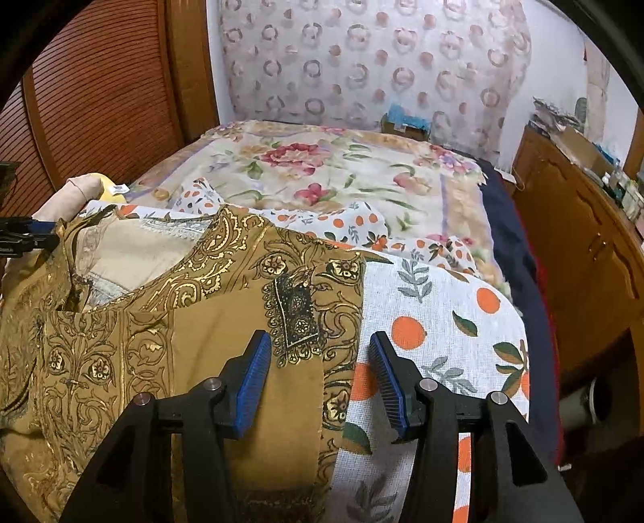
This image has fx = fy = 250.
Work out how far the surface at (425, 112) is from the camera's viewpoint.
1312 mm

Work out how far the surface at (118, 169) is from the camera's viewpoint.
688 mm

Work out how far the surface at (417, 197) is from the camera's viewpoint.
692 mm

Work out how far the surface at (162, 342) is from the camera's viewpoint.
116 mm

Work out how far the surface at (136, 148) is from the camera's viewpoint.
736 mm

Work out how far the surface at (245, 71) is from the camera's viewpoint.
1369 mm

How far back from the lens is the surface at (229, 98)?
1572 mm

